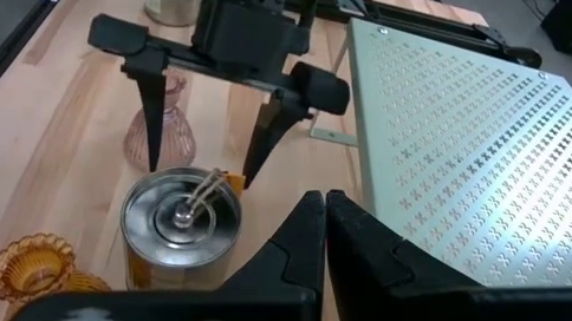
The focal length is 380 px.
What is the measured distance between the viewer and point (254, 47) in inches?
10.01

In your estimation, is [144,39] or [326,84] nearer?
[144,39]

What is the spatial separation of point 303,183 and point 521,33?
128.83 inches

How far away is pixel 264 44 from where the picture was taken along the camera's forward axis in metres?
0.255

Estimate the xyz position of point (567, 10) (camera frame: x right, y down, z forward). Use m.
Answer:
(2.229, -1.189, 2.922)

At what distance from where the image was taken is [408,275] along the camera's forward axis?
0.063 meters

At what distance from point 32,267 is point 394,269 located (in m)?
0.215

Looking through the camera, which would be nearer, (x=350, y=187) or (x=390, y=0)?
(x=350, y=187)

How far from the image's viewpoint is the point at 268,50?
258 mm

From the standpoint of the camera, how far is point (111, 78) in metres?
0.429

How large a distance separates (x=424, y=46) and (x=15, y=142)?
1.232 ft

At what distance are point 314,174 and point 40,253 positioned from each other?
0.852 ft

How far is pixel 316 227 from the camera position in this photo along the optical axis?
3.23 inches

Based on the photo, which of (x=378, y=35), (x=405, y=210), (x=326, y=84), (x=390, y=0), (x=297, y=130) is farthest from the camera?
(x=390, y=0)

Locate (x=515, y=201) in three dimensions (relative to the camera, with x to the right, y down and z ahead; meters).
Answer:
(0.142, 0.025, 0.234)

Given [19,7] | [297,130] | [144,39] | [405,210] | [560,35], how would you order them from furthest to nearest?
1. [560,35]
2. [19,7]
3. [297,130]
4. [144,39]
5. [405,210]

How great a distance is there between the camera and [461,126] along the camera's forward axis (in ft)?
0.893

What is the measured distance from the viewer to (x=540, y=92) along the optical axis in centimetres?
33.7

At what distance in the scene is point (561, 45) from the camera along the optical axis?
289.5cm

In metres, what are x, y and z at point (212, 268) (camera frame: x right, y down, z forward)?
(-0.045, 0.066, 0.240)

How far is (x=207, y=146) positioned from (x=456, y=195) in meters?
0.254

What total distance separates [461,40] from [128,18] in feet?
1.827
